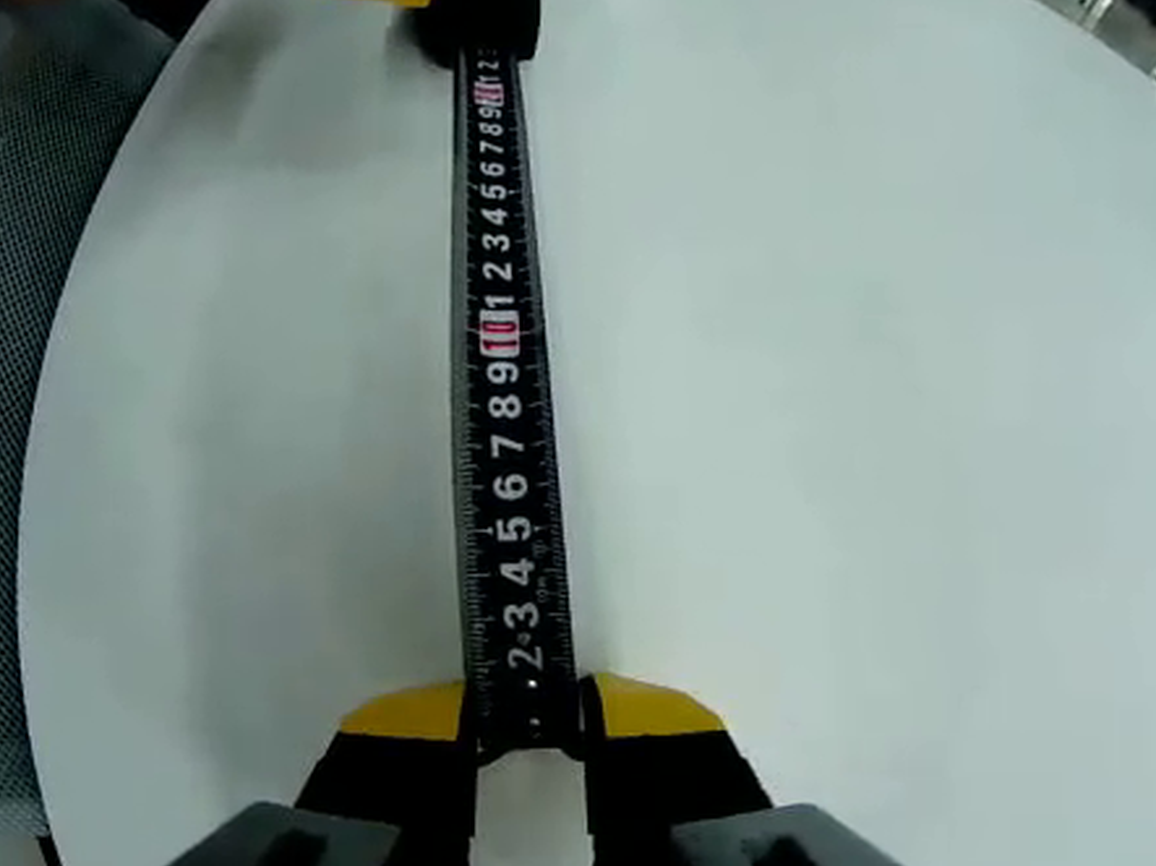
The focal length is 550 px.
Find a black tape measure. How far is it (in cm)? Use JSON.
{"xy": [515, 596], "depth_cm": 11.0}
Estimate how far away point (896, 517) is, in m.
0.131
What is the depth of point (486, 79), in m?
0.169
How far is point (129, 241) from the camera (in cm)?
17.7
